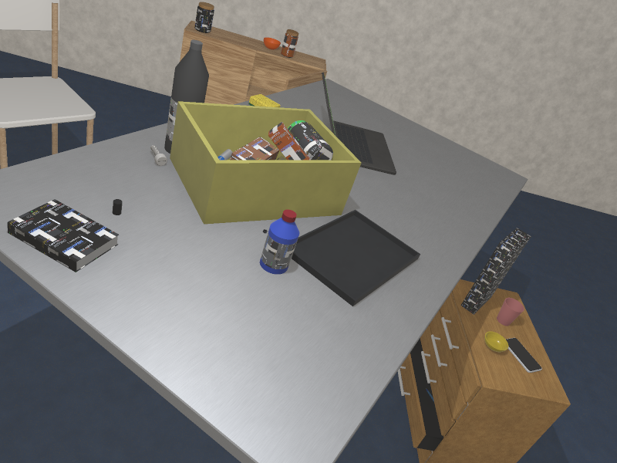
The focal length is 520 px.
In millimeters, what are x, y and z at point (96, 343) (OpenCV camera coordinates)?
(-802, 424, 1952)

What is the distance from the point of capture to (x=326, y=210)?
55.12 inches

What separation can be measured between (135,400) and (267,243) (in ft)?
3.355

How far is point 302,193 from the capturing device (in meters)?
1.319

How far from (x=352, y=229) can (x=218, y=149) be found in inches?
17.45

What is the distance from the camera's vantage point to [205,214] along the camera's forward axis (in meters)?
1.219

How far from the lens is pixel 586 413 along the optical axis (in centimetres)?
239.1

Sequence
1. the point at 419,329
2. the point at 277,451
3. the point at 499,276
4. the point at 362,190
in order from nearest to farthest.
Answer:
the point at 277,451
the point at 419,329
the point at 362,190
the point at 499,276

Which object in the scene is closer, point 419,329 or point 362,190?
point 419,329

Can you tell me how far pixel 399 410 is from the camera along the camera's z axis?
209.9 cm

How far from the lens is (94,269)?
1.019 meters

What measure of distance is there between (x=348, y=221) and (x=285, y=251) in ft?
1.118

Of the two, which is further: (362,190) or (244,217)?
(362,190)

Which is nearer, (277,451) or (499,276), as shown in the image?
(277,451)

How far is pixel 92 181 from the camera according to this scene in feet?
4.085

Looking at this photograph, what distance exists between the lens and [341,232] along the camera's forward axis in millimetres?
1365

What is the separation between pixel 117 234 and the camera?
42.48 inches

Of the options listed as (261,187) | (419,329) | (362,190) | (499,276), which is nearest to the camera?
(419,329)

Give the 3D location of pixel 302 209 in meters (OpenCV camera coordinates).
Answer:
(-0.015, -0.058, 1.356)

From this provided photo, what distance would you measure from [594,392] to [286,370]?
2191 millimetres

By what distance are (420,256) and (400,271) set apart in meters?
0.113

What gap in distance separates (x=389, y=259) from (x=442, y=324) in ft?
2.614

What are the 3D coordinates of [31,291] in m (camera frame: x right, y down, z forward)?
(-1.107, 0.239, 2.064)
